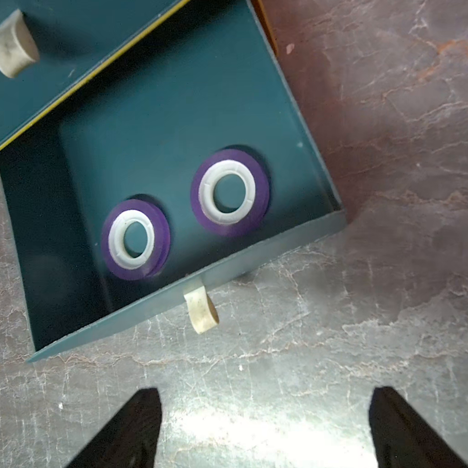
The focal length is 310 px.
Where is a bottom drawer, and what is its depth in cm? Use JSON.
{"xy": [194, 95], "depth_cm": 22.3}
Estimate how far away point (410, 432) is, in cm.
7.2
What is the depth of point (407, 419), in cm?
7.6
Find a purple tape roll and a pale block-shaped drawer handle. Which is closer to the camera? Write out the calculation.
Purple tape roll: pixel (231, 161), depth ≈ 20.4 cm
Pale block-shaped drawer handle: pixel (12, 47), depth ≈ 11.5 cm
Depths: 11.5 < 20.4
Answer: pale block-shaped drawer handle
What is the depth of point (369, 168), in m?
0.186
